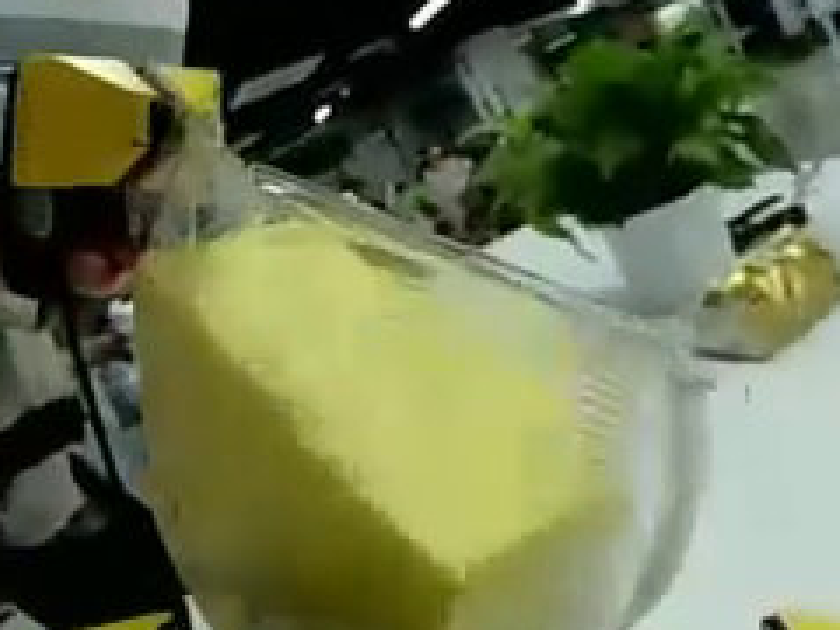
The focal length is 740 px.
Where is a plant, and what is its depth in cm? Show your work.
Position in the image: (642, 124)
Edges: (595, 40), (648, 207)
Apparent span = √((648 − 595)² + (207 − 40)²) = 175 px
Physical span ≈ 19.7 cm
Distance = focal length × physical span / apparent span = 740 × 19.7 / 175 = 83.3 cm
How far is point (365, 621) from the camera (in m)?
0.088
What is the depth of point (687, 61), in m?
0.777
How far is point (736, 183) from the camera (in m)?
0.779
